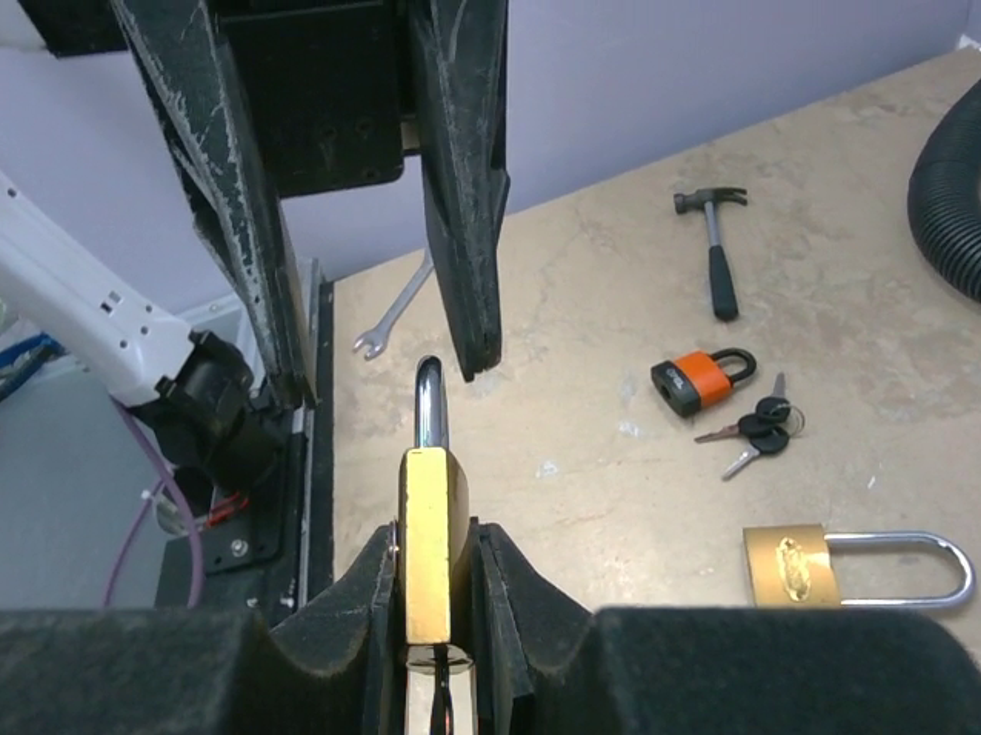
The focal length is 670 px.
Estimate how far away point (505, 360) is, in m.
0.60
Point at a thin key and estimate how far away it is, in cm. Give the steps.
Location: (768, 445)
Edges: (733, 462), (788, 433)
Size in the image = sqrt((788 - 733)**2 + (462 - 433)**2) = 62 px
Actual size ~ 4.2 cm
Depth = focal length * actual size / size in the image = 670 * 4.2 / 62 = 45.4 cm
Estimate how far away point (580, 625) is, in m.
0.08
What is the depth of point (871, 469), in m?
0.43
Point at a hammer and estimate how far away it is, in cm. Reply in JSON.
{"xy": [704, 199], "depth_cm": 63.0}
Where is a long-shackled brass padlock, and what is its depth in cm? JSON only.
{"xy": [795, 583], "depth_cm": 38.3}
